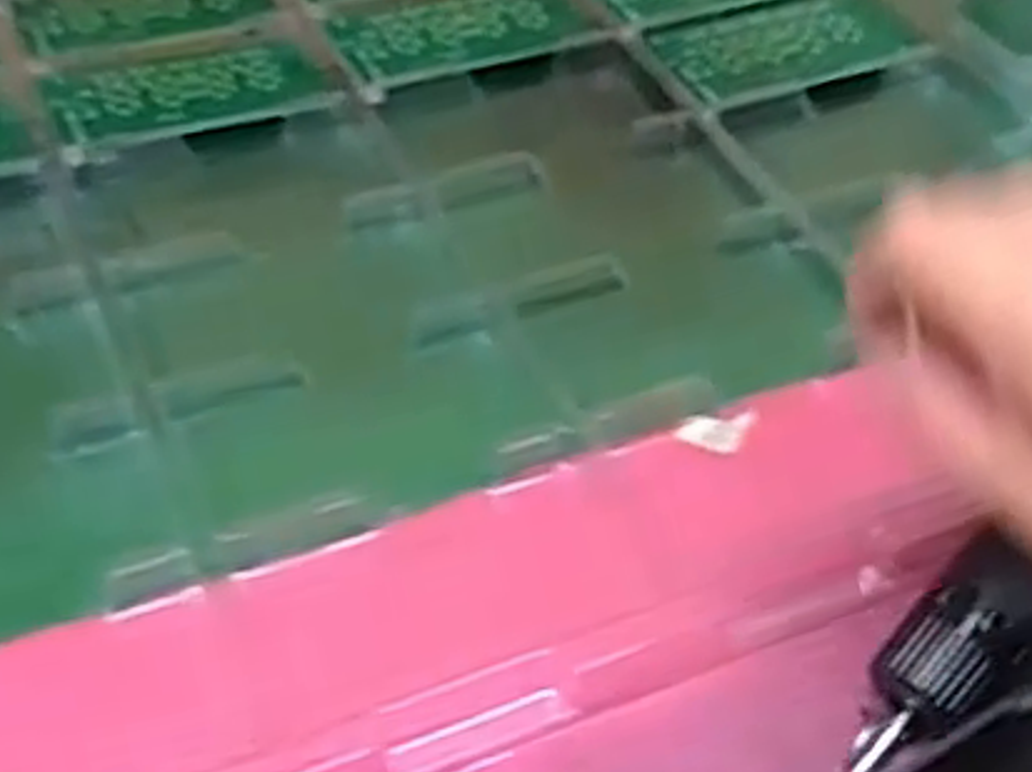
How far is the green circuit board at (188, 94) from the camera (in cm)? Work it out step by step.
Edge pixels: (49, 118), (328, 73)
Physical size ≈ 11.4 cm
Apparent size = √((328 - 49)² + (118 - 73)²) = 283 px
Focal length ≈ 1490 px
Depth = focal length · physical size / apparent size = 1490 · 11.4 / 283 = 60.0 cm
